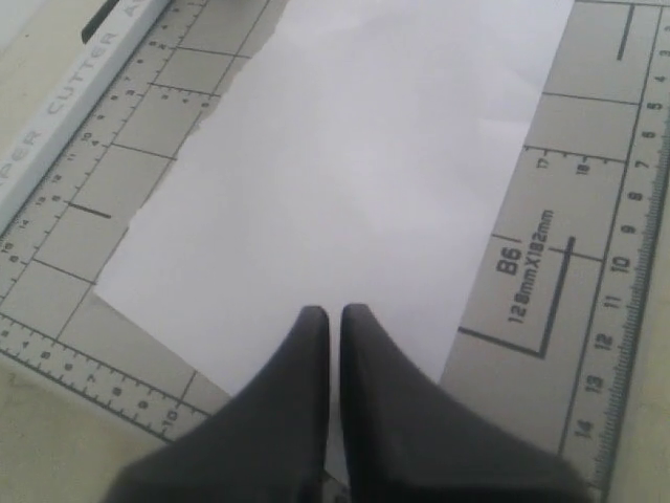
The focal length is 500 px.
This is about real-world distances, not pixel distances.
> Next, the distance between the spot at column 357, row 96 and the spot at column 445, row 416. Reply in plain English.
The actual distance between the spot at column 357, row 96 and the spot at column 445, row 416 is close to 12.6 cm.
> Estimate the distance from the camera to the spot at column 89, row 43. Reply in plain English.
In camera coordinates, the spot at column 89, row 43 has a depth of 21.6 cm.
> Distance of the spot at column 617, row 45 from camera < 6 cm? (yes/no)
no
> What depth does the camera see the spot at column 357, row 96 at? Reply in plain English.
Measured from the camera, the spot at column 357, row 96 is 17.3 cm away.
